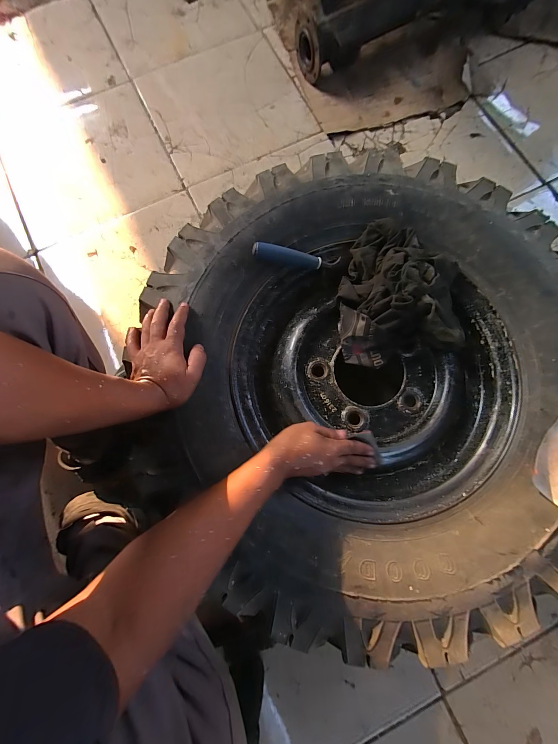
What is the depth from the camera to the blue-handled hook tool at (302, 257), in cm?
45.4
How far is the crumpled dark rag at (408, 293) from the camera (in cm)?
44.1
